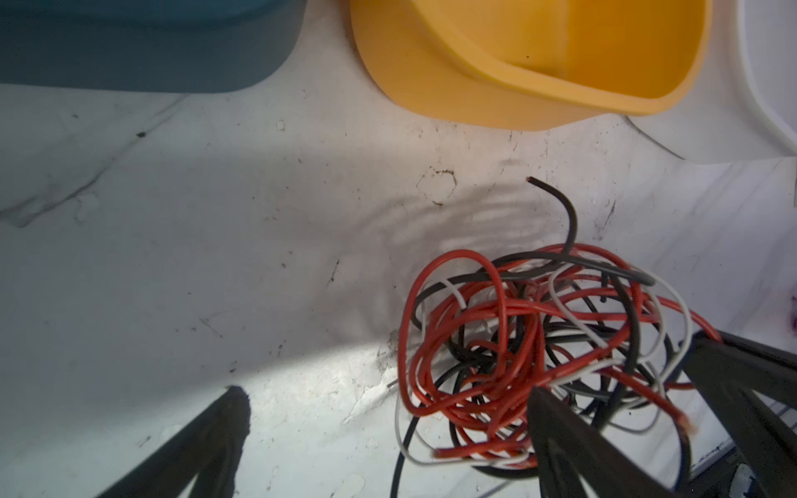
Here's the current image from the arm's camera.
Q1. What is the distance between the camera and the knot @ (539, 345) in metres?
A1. 0.124 metres

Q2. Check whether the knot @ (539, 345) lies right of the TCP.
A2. yes

